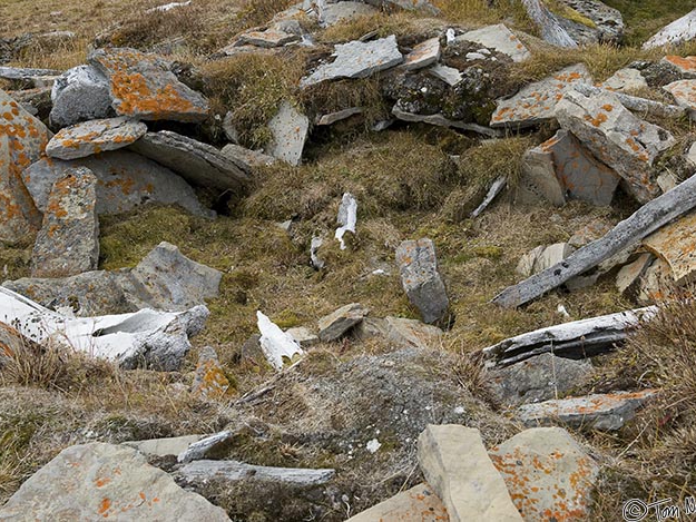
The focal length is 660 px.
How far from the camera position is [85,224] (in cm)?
669

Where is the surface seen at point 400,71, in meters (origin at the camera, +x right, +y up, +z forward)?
(0.63, 2.30, 8.05)

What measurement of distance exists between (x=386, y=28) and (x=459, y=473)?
25.1 ft

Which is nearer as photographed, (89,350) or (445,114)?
(89,350)

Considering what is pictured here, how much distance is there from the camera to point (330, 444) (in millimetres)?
3059

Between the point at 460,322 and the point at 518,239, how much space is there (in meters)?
1.45

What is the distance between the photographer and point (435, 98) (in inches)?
307

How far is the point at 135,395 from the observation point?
11.6 ft

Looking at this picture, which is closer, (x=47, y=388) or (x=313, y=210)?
(x=47, y=388)

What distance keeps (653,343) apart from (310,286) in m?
3.46

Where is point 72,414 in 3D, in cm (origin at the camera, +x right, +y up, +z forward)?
(-136, -76, 324)

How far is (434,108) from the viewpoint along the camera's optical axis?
7.81m

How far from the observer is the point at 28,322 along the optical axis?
16.1 ft

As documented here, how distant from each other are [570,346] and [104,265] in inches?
182

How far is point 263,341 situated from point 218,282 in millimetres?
1563

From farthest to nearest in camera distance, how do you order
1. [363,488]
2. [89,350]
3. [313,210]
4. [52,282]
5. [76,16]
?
[76,16] → [313,210] → [52,282] → [89,350] → [363,488]

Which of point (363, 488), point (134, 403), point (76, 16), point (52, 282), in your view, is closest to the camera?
point (363, 488)

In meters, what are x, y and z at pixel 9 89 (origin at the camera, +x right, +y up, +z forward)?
(-4.98, 2.53, 9.63)

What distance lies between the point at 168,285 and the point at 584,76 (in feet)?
16.6

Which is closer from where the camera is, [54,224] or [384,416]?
[384,416]

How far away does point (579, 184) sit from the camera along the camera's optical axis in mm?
6538

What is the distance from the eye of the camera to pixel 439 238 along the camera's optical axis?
6640mm

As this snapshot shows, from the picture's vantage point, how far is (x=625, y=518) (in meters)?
2.37
